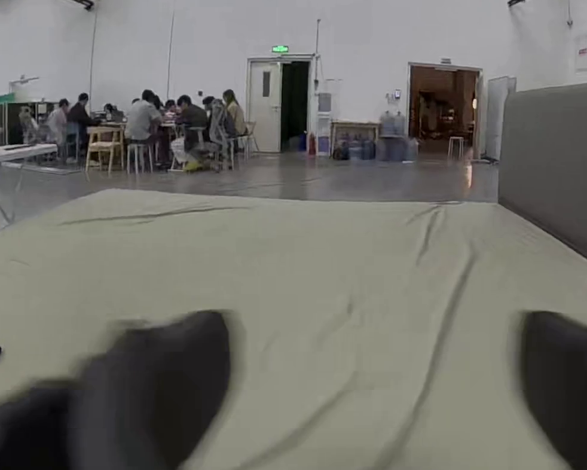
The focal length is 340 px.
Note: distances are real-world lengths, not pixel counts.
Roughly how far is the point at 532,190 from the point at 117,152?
5.752 meters

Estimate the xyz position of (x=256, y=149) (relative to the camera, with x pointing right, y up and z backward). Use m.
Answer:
(-0.863, 1.858, -7.393)

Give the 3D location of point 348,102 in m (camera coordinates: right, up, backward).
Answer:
(1.108, 2.760, -6.661)

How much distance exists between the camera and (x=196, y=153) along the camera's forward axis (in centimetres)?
492.3

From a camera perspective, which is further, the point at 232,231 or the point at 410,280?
the point at 232,231

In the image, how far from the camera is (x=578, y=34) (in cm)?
476.1

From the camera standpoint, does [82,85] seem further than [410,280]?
Yes

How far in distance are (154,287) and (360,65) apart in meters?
6.882

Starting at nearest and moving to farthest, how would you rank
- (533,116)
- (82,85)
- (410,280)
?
(410,280) < (533,116) < (82,85)

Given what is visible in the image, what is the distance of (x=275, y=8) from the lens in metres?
6.202

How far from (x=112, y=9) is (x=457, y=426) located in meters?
9.798

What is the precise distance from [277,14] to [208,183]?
4376 millimetres

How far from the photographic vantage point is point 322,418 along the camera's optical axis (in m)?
0.418

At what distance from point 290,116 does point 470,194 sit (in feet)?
15.589

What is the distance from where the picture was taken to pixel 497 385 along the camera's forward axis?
0.412 meters

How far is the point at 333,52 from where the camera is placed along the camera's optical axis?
6.353 metres

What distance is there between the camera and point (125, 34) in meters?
6.831

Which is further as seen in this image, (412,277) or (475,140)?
(475,140)

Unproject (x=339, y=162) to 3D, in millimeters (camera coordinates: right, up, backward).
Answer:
(836, 1339, -6156)

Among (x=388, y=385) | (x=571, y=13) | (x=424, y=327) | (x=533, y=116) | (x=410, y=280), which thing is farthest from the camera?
(x=571, y=13)

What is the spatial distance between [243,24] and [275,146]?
2829 millimetres

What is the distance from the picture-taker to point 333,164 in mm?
6020

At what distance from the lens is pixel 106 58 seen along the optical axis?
7083 millimetres
